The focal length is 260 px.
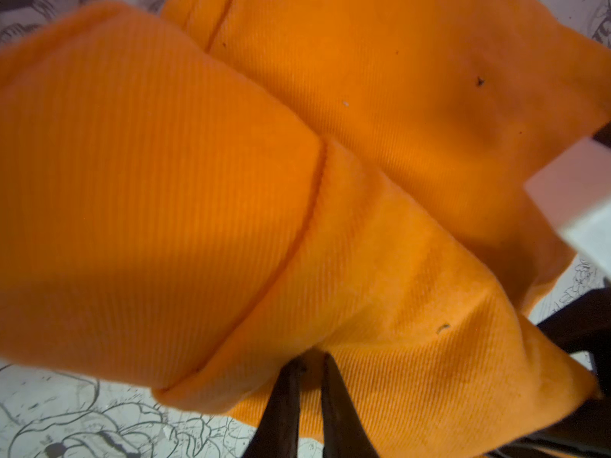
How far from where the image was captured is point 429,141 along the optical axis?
0.116 meters

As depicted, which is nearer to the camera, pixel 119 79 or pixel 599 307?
pixel 119 79

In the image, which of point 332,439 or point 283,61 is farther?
point 283,61

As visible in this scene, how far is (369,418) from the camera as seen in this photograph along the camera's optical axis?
9.1 cm

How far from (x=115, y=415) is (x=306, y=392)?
3.45 inches

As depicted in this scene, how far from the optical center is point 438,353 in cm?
9.3

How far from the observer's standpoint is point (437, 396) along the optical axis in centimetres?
9.2

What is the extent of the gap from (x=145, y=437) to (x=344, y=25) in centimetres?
18.6

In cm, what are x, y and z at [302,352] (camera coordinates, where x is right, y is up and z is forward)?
(-0.1, -3.7, 8.2)

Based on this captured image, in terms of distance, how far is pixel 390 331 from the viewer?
89mm

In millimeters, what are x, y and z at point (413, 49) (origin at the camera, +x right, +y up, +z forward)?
(50, 77, 115)

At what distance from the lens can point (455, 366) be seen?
92 mm

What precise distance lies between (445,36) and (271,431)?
0.540 feet

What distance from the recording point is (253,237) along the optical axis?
68 millimetres

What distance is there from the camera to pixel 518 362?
0.301 ft

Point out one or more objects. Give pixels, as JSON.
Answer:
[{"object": "long pants", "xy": [156, 198]}]

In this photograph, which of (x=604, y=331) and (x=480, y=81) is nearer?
(x=604, y=331)

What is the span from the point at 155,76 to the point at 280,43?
2.07 inches
